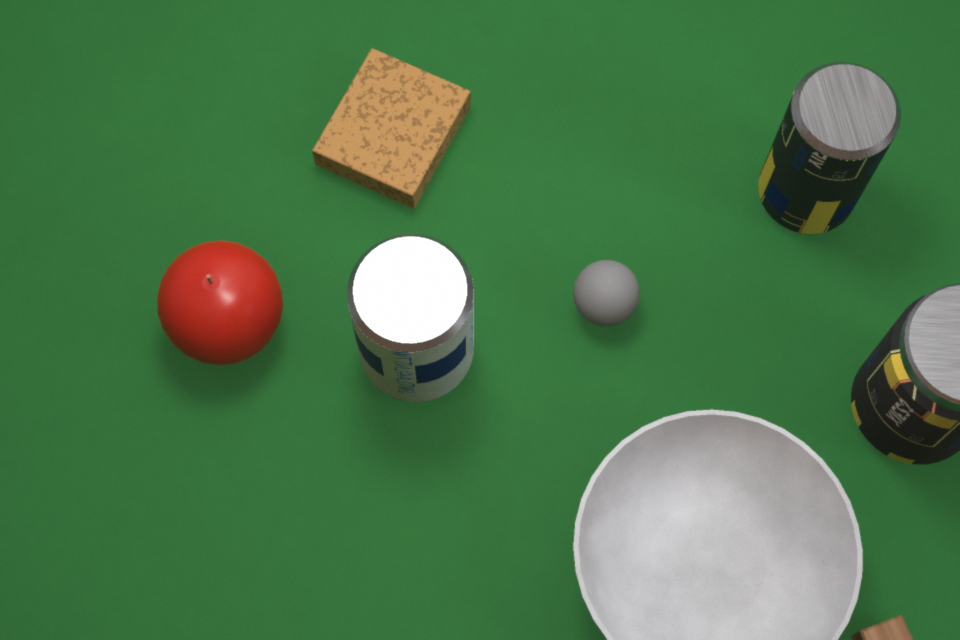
The camera is separated from the ball @ (606, 293) by 37.6 inches.
The camera sees the box @ (392, 128) at a depth of 40.0 inches.
Looking through the camera, the spot at pixel (699, 426) is about 36.7 inches away.
Along the camera's viewing axis, the can @ (828, 146) is 35.5 inches out.
